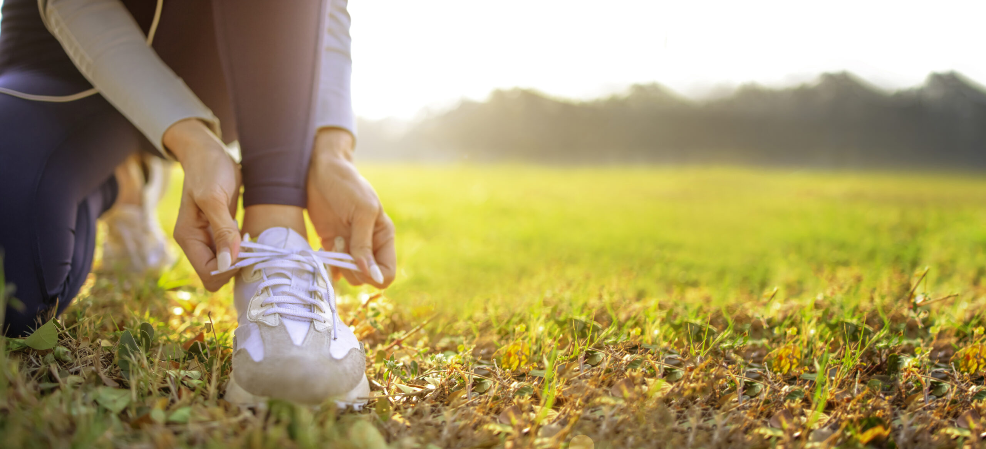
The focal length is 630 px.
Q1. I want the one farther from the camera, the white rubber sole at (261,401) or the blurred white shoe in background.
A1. blurred white shoe in background

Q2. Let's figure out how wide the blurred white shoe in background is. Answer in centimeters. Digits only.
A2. 8.2

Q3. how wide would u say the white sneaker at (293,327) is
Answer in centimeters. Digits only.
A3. 7.9

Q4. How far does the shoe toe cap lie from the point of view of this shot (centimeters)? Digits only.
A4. 42.7

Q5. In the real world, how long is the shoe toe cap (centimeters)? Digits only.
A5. 8.8

